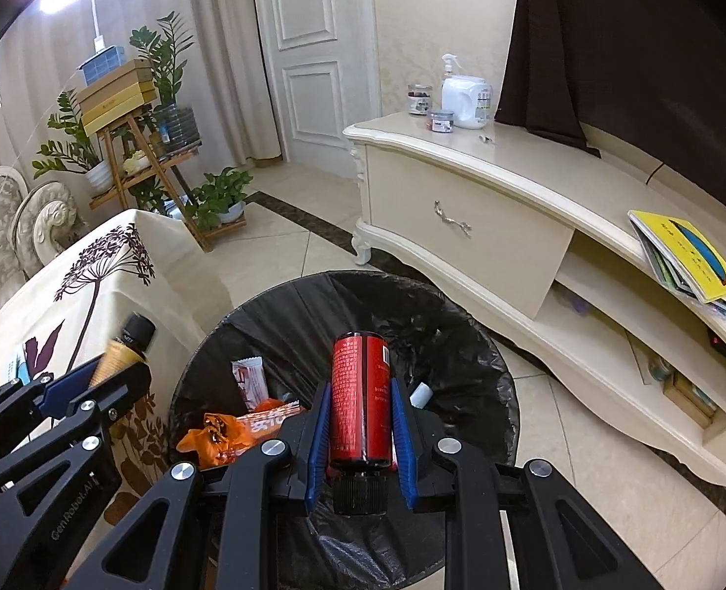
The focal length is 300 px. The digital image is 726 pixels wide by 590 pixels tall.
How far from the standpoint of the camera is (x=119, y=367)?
110 mm

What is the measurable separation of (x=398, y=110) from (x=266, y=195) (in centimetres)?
88.9

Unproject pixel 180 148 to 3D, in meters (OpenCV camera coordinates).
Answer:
(-0.758, -0.632, 0.994)

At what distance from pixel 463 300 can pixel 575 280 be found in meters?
0.335

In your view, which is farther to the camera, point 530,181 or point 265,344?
point 530,181

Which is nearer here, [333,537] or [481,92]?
[333,537]

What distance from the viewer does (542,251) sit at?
0.562 metres

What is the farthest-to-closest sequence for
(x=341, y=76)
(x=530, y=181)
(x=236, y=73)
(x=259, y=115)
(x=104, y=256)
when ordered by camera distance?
(x=259, y=115) → (x=236, y=73) → (x=341, y=76) → (x=530, y=181) → (x=104, y=256)

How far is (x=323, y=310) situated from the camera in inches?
11.27

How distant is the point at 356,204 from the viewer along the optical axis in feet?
4.874

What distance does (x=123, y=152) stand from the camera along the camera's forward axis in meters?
0.924

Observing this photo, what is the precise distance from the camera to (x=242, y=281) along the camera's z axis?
3.743 ft

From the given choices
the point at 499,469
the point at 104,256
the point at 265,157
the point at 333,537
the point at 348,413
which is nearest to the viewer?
the point at 499,469

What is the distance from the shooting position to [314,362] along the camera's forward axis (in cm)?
27.8

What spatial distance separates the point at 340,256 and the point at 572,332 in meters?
0.875

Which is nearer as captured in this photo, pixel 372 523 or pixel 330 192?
pixel 372 523

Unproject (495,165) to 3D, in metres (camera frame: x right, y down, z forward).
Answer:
(0.273, -0.272, 0.545)

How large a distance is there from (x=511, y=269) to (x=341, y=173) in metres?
1.357

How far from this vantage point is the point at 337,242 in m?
1.268

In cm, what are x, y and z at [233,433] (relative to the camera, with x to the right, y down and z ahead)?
(-10.4, 11.0, 20.8)

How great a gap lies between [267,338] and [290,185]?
1647 millimetres

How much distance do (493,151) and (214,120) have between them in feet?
5.713

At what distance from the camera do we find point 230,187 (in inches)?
47.36
